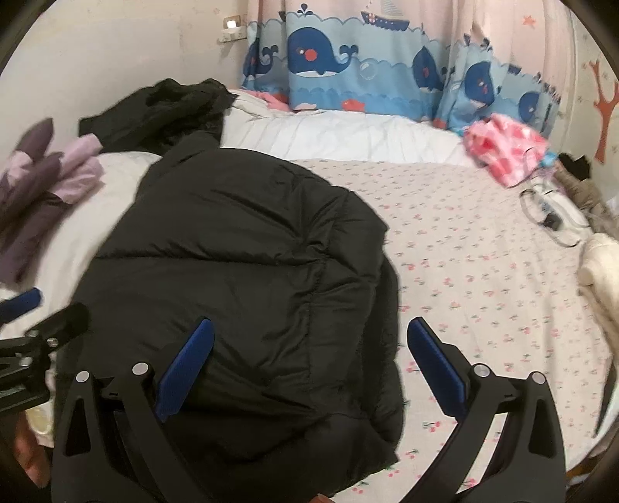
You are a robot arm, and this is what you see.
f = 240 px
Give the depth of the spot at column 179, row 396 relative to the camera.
~6.7 centimetres

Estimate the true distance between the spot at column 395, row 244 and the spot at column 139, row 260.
~35.4 centimetres

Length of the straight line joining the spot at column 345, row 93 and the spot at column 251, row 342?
~100.0 centimetres

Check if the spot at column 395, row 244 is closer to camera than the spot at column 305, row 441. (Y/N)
N

